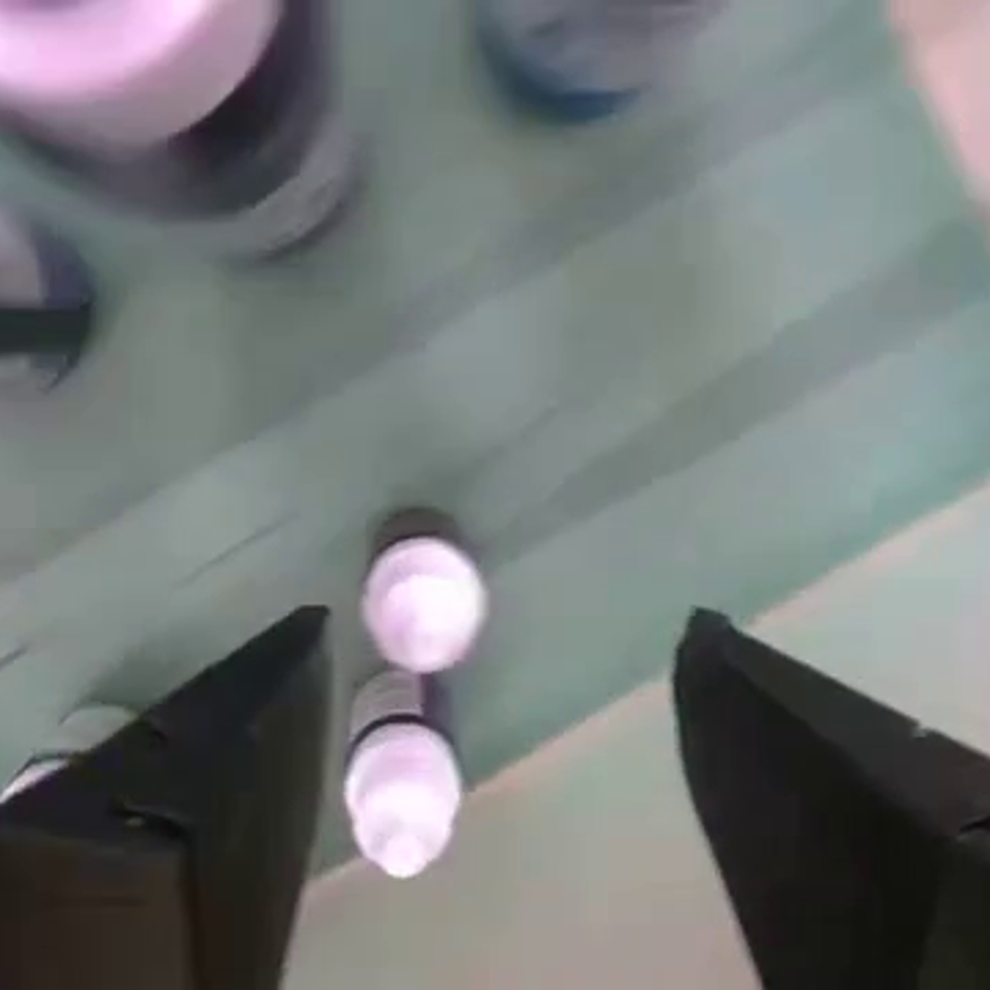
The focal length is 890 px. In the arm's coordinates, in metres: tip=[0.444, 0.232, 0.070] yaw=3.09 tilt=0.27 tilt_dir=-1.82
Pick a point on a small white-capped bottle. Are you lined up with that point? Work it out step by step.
Small white-capped bottle: pixel (422, 581)
Where the gripper would land: (477, 578)
Gap right in the image ≈ -0.011 m
Gap up in the image ≈ 0.005 m
Image right, in the arm's axes = (cos(yaw), sin(yaw)) = (cos(3.09), sin(3.09)) = (-0.999, 0.052)
Image up, in the arm's axes = (-sin(yaw), cos(yaw)) = (-0.052, -0.999)
Move = gap right * image right + gap up * image up = -0.011 * (-0.999, 0.052) + 0.005 * (-0.052, -0.999) = (0.011, -0.006) m
New position = tip + move = (0.444, 0.232) + (0.011, -0.006) = (0.455, 0.226) m
Distance to move = sqrt(0.011^2 + (-0.006)^2) = 0.013 m
Lined up (within 0.02 m)? 0.013 < 0.02, so yes
